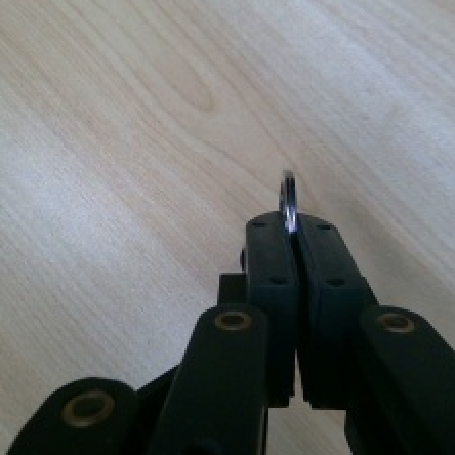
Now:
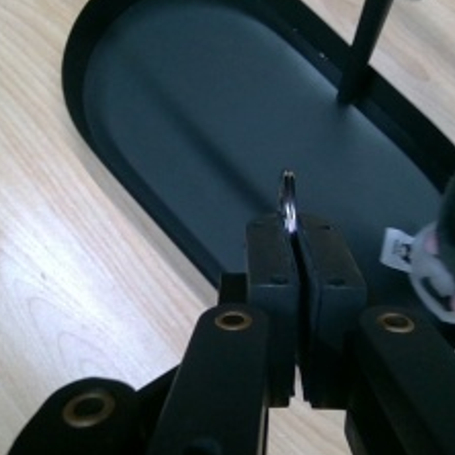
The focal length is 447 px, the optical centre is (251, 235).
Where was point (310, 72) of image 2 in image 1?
out of view
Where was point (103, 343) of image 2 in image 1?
out of view
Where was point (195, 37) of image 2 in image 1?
out of view
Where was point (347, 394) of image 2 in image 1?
on the gripper
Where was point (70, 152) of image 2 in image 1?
out of view
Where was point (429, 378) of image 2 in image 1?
on the gripper
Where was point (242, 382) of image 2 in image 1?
on the gripper
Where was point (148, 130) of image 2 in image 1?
out of view
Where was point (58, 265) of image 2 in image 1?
out of view
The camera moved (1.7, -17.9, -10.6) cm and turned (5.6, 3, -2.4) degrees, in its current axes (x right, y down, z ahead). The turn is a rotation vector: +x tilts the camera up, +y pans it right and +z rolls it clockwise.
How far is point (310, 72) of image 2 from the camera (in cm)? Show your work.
Match in image 1: out of view, so can't triangulate
Estimated depth ≈ 28.8 cm
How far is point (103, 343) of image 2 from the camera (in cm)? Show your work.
Match in image 1: out of view, so can't triangulate
Estimated depth ≈ 27.0 cm
